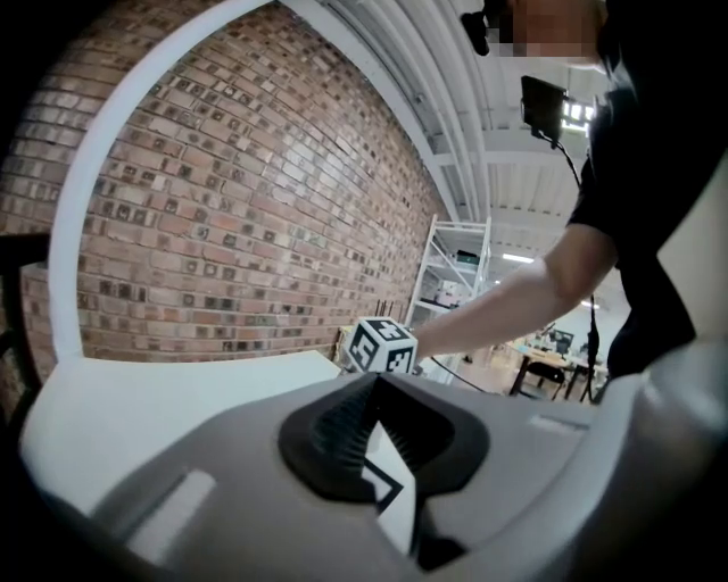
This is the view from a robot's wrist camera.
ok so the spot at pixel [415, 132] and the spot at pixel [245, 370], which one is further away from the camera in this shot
The spot at pixel [415, 132]
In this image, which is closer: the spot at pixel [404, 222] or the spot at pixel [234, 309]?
The spot at pixel [234, 309]
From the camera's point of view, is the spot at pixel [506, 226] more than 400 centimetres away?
Nope
